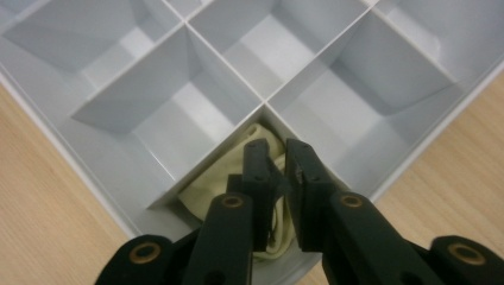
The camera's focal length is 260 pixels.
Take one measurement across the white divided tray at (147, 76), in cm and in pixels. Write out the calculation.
True size ≈ 16.3 cm
Edge pixels: (41, 119), (451, 119)
Apparent size = 451 − 41 = 410 px
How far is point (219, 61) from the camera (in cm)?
13.5
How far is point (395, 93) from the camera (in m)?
0.166
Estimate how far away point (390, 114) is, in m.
0.178
